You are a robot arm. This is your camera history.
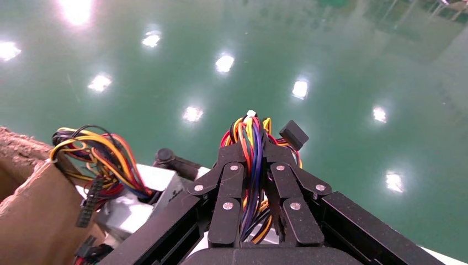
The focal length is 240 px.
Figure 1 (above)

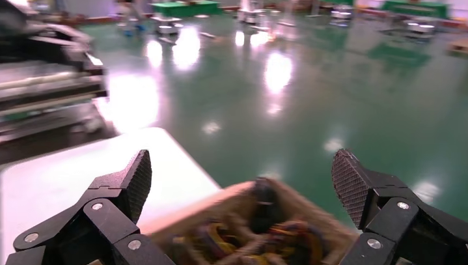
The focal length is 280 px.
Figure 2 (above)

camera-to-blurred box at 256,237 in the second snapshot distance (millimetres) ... 419
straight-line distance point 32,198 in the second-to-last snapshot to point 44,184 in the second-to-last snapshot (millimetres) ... 17
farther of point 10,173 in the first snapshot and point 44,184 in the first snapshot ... point 10,173 in the first snapshot
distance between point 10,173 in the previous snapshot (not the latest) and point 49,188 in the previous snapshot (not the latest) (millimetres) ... 83
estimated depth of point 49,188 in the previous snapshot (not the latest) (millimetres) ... 272
